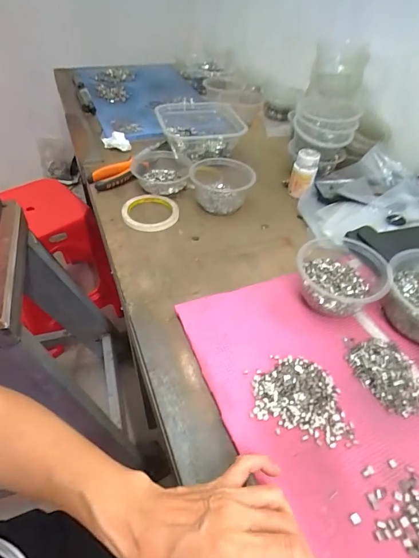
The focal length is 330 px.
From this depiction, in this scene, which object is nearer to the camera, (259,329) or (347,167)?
(259,329)

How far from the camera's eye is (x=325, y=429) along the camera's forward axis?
0.341 meters

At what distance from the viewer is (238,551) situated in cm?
21.7

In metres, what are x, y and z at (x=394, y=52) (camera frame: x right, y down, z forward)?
(0.362, -0.444, 0.653)

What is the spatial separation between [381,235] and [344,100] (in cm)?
34.7

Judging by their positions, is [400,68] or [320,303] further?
[400,68]

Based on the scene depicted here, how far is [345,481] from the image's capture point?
1.022ft

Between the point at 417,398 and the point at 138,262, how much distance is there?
0.402 m

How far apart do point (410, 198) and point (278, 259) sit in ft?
1.014

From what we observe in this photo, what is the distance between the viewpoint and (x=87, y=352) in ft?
3.935

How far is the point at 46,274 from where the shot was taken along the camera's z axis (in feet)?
2.611

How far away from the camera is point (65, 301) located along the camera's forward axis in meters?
0.893

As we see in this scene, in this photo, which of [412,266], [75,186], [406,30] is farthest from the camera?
[75,186]

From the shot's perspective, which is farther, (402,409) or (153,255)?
(153,255)

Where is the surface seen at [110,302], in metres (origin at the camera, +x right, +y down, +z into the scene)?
(-0.359, 0.086, 1.210)

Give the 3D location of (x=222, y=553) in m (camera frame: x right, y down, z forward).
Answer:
(0.009, 0.180, 0.217)

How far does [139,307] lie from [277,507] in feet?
0.937

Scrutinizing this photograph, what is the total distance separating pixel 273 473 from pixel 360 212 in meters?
0.486

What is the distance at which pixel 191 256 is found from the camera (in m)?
0.530

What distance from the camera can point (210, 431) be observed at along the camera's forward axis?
1.144 feet

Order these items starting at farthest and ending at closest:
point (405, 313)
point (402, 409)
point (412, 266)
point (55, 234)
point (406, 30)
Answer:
1. point (55, 234)
2. point (406, 30)
3. point (412, 266)
4. point (405, 313)
5. point (402, 409)

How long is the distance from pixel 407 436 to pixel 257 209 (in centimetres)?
42.1

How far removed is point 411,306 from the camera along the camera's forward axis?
1.324ft
